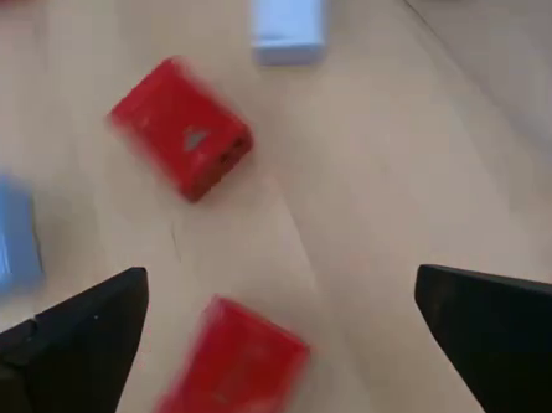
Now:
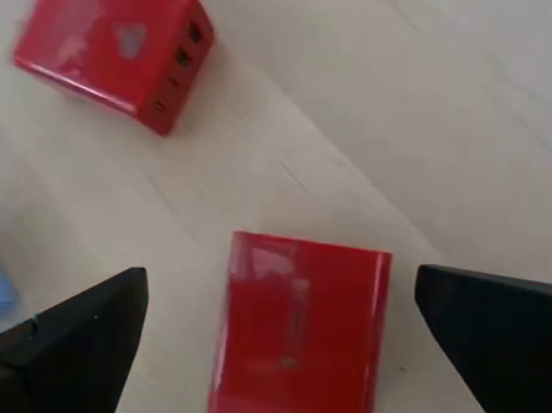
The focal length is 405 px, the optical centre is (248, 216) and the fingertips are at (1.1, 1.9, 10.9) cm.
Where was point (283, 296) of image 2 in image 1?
[234, 352]
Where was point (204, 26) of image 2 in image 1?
[246, 142]
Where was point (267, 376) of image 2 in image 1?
[203, 402]
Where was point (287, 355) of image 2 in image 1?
[221, 393]
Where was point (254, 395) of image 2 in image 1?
[190, 412]
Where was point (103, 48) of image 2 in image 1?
[173, 136]
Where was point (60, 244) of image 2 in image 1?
[89, 249]
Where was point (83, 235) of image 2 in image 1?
[109, 249]
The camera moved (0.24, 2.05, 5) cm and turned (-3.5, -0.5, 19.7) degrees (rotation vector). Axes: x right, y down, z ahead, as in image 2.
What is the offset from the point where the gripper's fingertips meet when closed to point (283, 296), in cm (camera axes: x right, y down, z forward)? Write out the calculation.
In image 1: (234, 352)
Lens distortion: small
Without the rotation = (234, 352) rotated by (3.5, 0.5, -19.7) degrees = (279, 322)
Shift in y = 322 - 296 = 26 px
Pixels from centre = 322 - 216 = 106 px
Depth = (focal length * move down - pixels from centre * move ahead) / shift = (405 * 2.05 - 106 * 5) / 26 = (830.25 - 530) / 26 = 300.25 / 26 = 11.5 cm
Right of the camera = (x - centre x) * depth / focal length = (283 - 248) * 11.5 / 405 = 1.0 cm
Down from the camera = (y - centre y) * depth / focal length = (296 - 216) * 11.5 / 405 = 2.3 cm
From the fingertips = (right, down, depth) - fingertips = (1.0, 2.3, 11.5) - (1.1, 1.9, 10.9) = (-0.1, 0.4, 0.6) cm
Between the fingers? yes
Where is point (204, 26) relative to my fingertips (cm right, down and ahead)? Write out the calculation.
In image 1: (246, 142)
Lens distortion: small
Without the rotation = (246, 142) rotated by (3.5, 0.5, -19.7) degrees = (220, 121)
Shift in y = 121 - 26 = 95 px
Pixels from centre = 121 - 216 = -95 px
Depth = (focal length * move down - pixels from centre * move ahead) / shift = (405 * 2.05 - (-95) * 5) / 95 = (830.25 - (-475)) / 95 = 1305.25 / 95 = 13.7 cm
Right of the camera = (x - centre x) * depth / focal length = (204 - 248) * 13.7 / 405 = -1.5 cm
Down from the camera = (y - centre y) * depth / focal length = (26 - 216) * 13.7 / 405 = -6.4 cm
From the fingertips = (right, down, depth) - fingertips = (-1.5, -6.4, 13.7) - (1.1, 1.9, 10.9) = (-2.6, -8.3, 2.8) cm
Between the fingers? no
